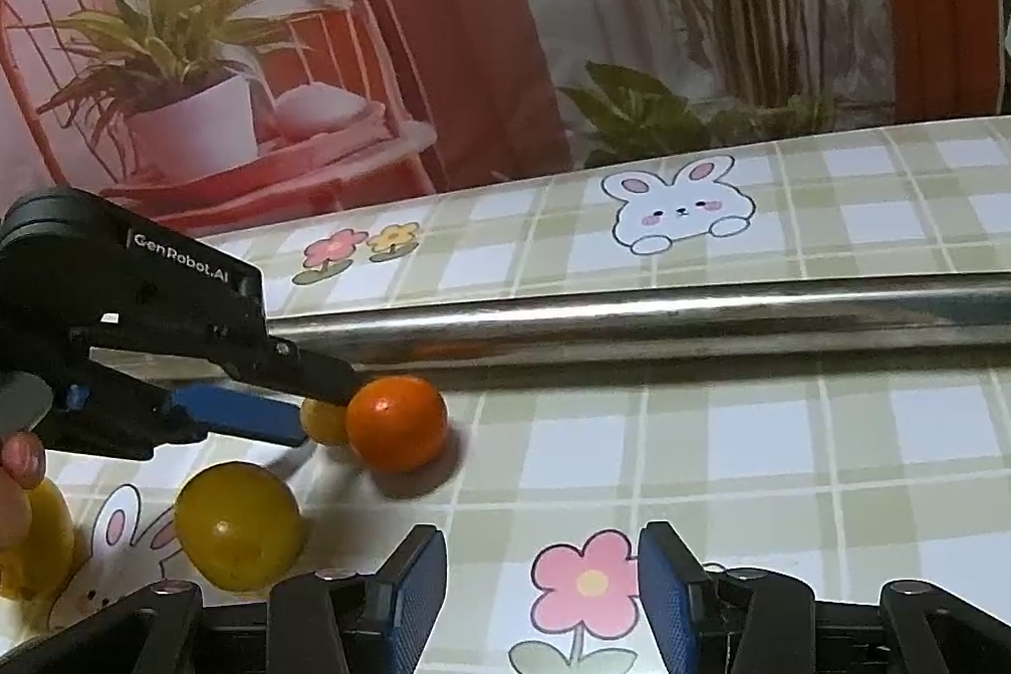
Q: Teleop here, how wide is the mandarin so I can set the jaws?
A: 1.6 inches.
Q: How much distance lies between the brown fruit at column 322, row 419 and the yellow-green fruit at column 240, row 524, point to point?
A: 2.5 inches.
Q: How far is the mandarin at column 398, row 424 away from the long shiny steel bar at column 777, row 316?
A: 5.8 inches.
